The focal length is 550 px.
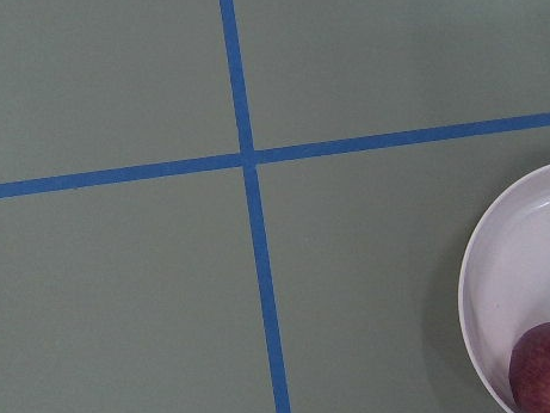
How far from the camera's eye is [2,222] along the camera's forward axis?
391 mm

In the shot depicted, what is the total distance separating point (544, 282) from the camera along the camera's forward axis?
398 millimetres

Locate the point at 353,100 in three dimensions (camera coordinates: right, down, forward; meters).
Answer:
(0.059, -0.079, 0.409)

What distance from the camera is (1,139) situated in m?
0.396

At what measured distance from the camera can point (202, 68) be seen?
406 mm

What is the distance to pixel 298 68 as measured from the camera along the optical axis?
409 millimetres

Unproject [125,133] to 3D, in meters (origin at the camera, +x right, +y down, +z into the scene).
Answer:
(-0.107, -0.053, 0.400)

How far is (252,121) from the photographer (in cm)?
40.5

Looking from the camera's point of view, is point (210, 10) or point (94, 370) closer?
point (94, 370)

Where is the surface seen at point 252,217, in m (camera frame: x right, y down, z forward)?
(-0.016, 0.008, 0.399)

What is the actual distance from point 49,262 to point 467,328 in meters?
0.290

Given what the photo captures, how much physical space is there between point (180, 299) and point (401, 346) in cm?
16.0

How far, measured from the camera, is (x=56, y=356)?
385mm

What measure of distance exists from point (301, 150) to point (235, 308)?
4.83 inches

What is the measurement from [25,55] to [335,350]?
1.005 ft

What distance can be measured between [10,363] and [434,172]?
32.7 cm

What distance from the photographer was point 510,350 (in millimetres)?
392

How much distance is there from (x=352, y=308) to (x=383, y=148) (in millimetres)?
119

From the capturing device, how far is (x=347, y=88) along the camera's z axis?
0.409m
